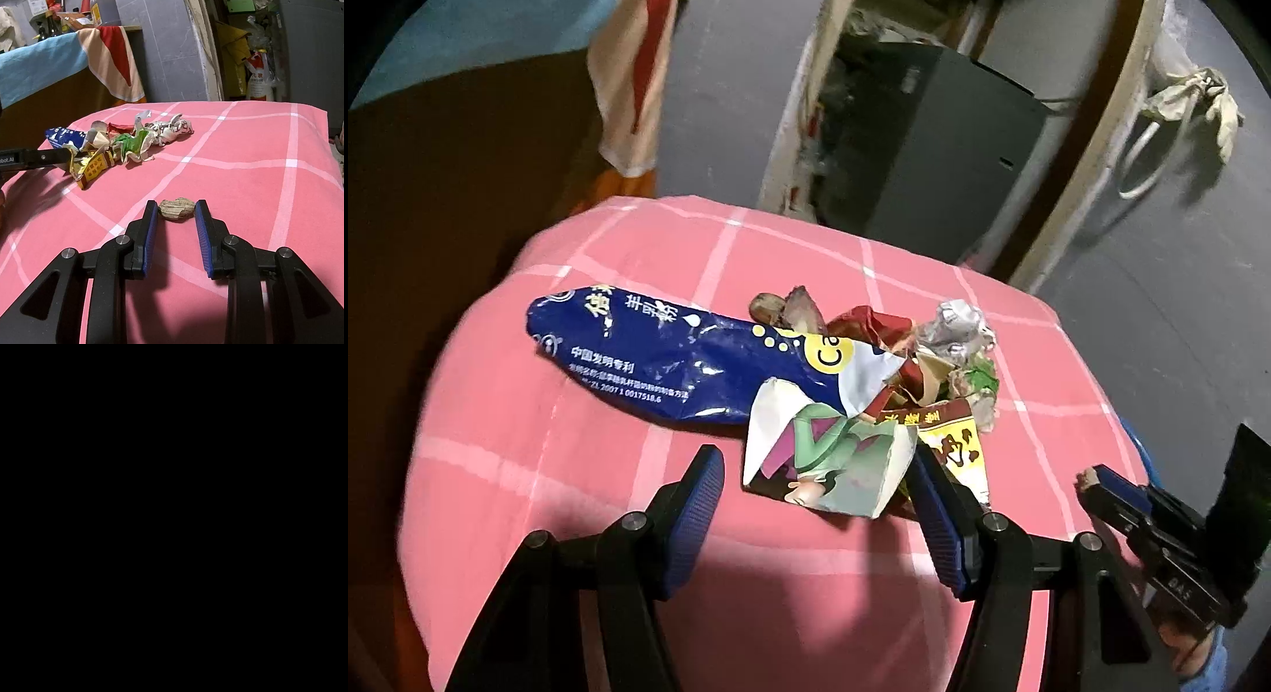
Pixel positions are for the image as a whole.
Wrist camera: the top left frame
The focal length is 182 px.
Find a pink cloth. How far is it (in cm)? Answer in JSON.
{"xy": [249, 175], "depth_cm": 13.8}
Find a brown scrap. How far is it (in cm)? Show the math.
Location: (176, 209)
Endpoints: (175, 198), (179, 220)
Apparent size = sqrt((179 - 175)^2 + (220 - 198)^2) = 22 px
True size: about 1.6 cm
Depth = focal length * true size / apparent size = 182 * 1.6 / 22 = 13.2 cm
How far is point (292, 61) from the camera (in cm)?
68.5
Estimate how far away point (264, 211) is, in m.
0.102
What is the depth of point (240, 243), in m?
0.075
